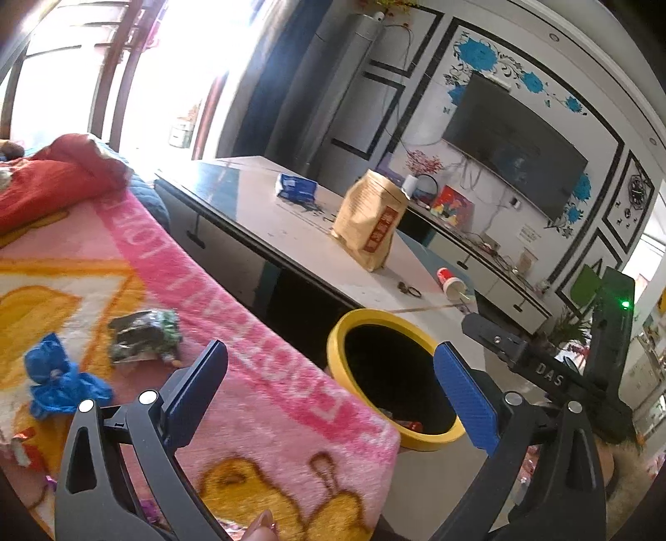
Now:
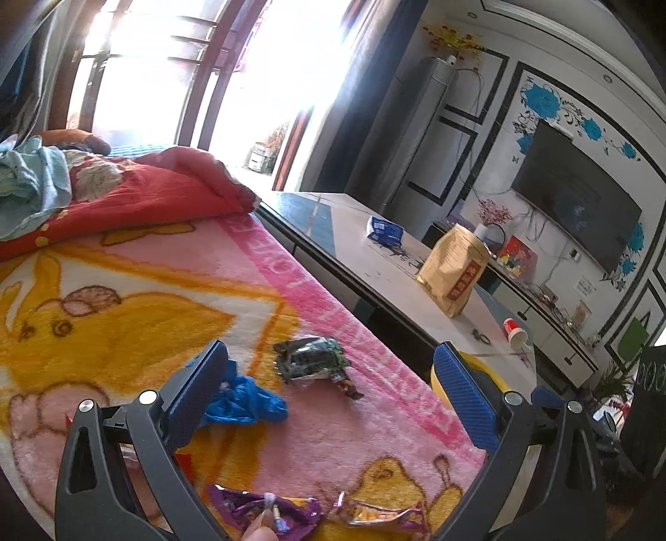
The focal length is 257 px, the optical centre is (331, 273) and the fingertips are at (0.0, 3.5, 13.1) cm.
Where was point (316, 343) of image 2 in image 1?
[145, 317]
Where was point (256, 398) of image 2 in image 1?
[78, 385]
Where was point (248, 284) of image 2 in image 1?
[102, 261]
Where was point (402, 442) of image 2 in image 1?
[260, 438]
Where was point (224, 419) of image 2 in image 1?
[53, 409]
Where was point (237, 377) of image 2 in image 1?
[65, 364]
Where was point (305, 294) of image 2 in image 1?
[158, 263]
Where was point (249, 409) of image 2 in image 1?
[71, 397]
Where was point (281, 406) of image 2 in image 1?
[100, 394]
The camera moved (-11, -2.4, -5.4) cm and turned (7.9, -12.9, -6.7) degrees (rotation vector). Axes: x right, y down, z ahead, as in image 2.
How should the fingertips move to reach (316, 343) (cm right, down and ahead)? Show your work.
In image 1: (145, 317)
Lens distortion: too large to triangulate
Estimated depth ~ 26.2 cm
Right of the camera ~ -1.5 cm
Down from the camera ~ 7.3 cm
Offset = (right, down, depth) - fingertips = (-1.5, 7.3, 26.2) - (0.0, 3.5, 13.1) = (-1.5, 3.8, 13.1) cm
Would the fingertips close on that exact spot? no
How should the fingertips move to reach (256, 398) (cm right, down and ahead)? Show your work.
In image 1: (78, 385)
Lens distortion: too large to triangulate
Estimated depth ~ 18.7 cm
Right of the camera ~ -6.2 cm
Down from the camera ~ 10.3 cm
Offset = (right, down, depth) - fingertips = (-6.2, 10.3, 18.7) - (0.0, 3.5, 13.1) = (-6.2, 6.8, 5.6) cm
Would the fingertips close on that exact spot? no
